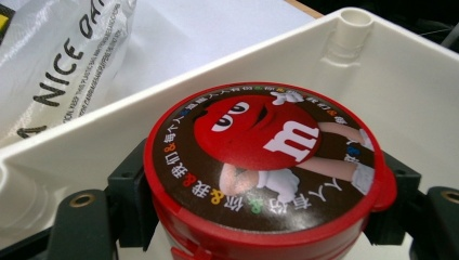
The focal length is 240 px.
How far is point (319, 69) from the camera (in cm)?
14.5
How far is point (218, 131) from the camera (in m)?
0.069
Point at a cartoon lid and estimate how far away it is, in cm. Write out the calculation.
Pixel: (263, 155)
Edge pixels: (152, 158), (374, 158)
Size in the image = 374 - 152 = 222 px
Actual size ≈ 6.1 cm
Depth = focal length · actual size / size in the image = 240 · 6.1 / 222 = 6.6 cm
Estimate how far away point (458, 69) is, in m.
0.103
